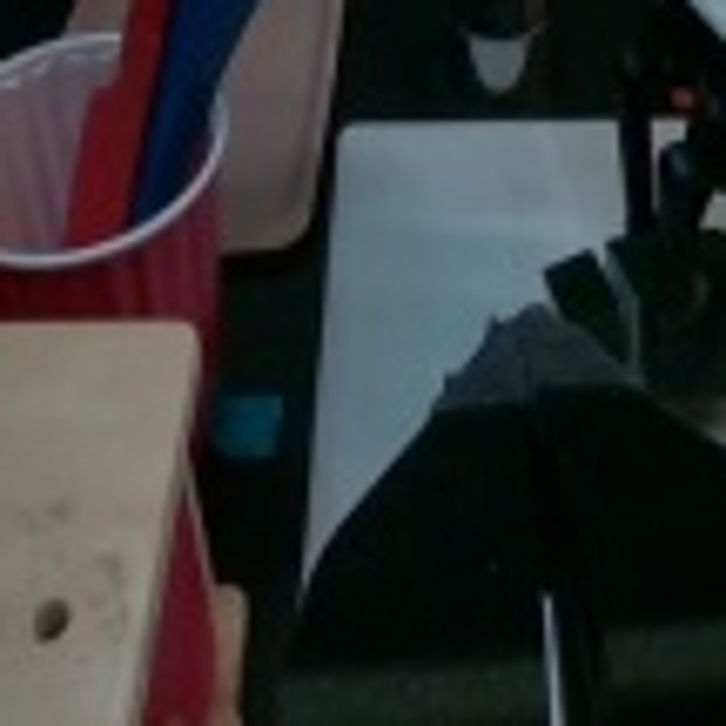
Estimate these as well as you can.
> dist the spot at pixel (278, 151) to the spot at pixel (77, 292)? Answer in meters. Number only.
0.20
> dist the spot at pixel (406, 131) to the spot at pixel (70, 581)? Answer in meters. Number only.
0.31
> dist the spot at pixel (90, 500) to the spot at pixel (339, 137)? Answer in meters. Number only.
0.29
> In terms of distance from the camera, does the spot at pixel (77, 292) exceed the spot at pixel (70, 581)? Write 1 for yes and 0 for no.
1
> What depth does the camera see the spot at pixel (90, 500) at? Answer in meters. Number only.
0.26
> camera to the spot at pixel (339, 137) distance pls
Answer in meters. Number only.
0.52
